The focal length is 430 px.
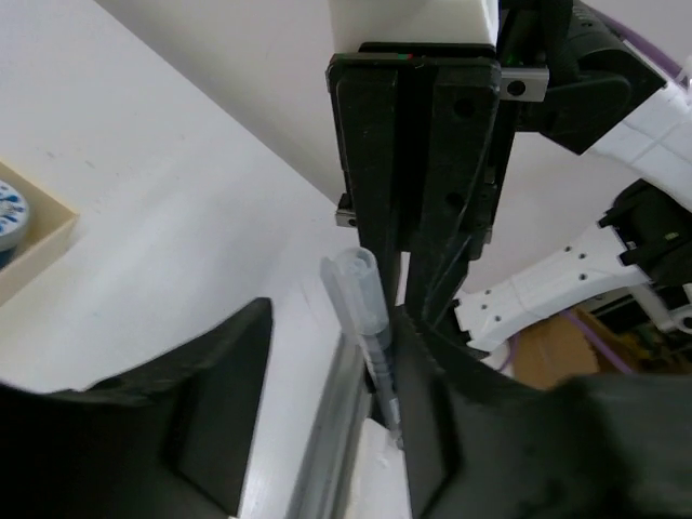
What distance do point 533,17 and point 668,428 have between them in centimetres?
23.1

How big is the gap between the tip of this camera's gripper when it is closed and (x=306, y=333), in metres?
0.413

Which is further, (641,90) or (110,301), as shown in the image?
(110,301)

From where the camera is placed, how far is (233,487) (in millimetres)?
101

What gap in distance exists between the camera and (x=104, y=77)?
0.556 m

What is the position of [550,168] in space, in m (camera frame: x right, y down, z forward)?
(0.335, -0.156, 0.690)

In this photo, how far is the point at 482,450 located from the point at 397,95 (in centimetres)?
12.4

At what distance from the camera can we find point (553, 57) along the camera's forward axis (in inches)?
8.37

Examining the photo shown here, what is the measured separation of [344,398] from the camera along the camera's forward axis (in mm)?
539

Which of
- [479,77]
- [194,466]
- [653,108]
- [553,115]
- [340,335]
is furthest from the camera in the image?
[340,335]

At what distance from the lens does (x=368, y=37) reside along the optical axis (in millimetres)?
152

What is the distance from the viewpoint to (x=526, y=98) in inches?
6.02

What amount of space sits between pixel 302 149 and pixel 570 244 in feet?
1.584

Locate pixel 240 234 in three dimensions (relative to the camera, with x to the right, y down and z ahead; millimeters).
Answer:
(-141, -39, 570)

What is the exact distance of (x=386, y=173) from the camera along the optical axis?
159mm

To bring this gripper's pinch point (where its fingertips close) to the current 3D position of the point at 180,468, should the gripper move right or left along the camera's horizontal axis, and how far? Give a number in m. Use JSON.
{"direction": "left", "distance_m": 0.021}

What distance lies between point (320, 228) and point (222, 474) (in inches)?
24.01

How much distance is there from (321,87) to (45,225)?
47.0 centimetres

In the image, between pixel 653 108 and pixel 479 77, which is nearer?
pixel 479 77

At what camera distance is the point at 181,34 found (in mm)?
684

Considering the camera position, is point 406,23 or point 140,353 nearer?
point 406,23

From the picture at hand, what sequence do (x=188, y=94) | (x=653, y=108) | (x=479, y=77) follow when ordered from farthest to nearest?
(x=188, y=94) → (x=653, y=108) → (x=479, y=77)

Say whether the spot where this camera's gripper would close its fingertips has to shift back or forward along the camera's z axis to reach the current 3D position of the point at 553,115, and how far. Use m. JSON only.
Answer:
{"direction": "forward", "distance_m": 0.076}

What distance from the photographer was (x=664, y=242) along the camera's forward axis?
0.383 meters

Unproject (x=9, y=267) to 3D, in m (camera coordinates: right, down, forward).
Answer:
(-0.247, 0.003, 0.309)

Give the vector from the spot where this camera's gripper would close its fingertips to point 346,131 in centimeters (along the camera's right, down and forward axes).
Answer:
(0.6, -6.5, 0.7)

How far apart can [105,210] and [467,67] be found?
0.435m
